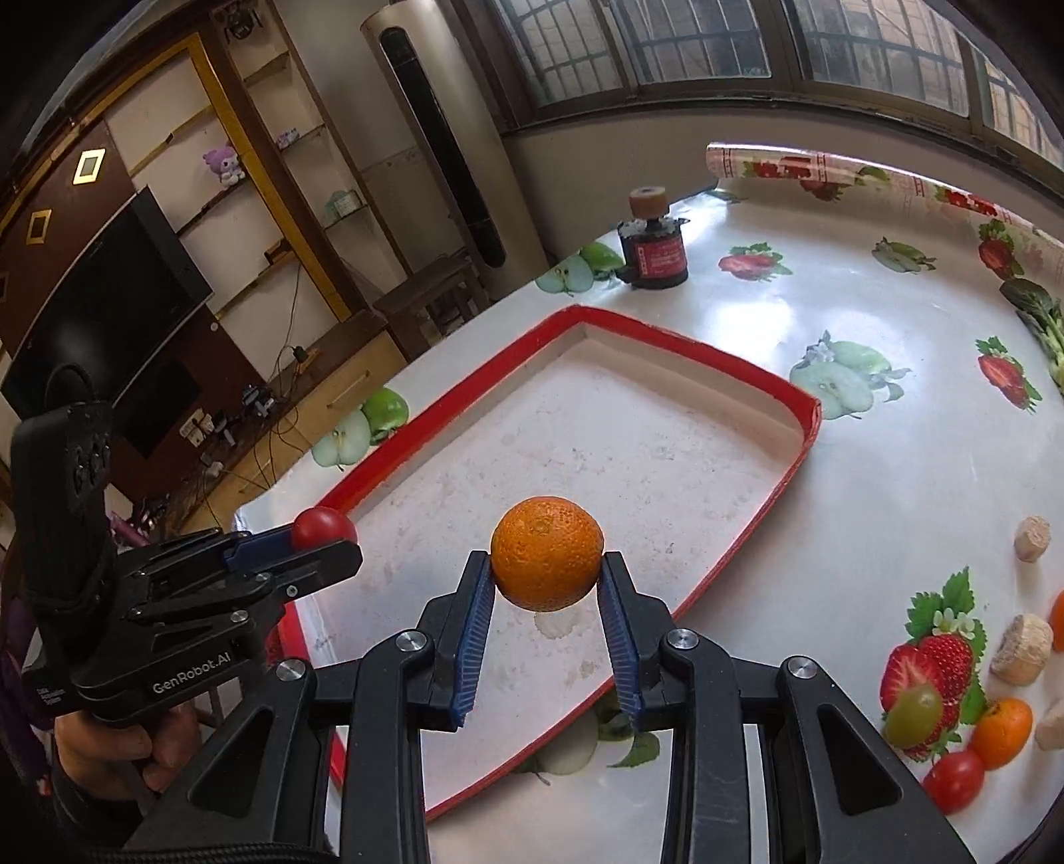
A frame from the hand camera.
The small red tomato at column 319, row 526 would end up on which side, right or left, if the picture were turned through 360°?
(A) left
(B) right
Answer: A
With the origin at the small orange fruit at column 544, row 544 and x increasing to the left in the image, is the small red tomato at column 319, row 526's x coordinate negative or positive?
(A) positive
(B) negative
Answer: A
Flicking between left and right images of a stereo camera here, which would appear to jump more: the small red tomato at column 319, row 526 or the small orange fruit at column 544, row 544?
(A) the small orange fruit
(B) the small red tomato
Answer: A
